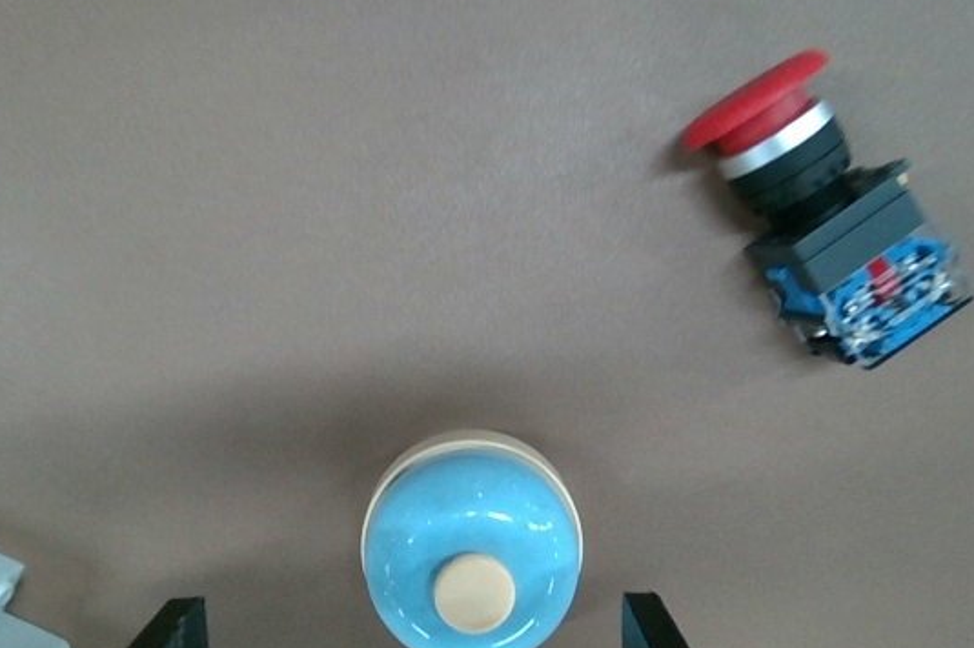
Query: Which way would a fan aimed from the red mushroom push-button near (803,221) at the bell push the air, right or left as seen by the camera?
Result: left
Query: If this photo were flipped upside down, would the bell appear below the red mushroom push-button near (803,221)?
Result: no
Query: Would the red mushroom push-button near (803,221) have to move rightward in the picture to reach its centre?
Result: no
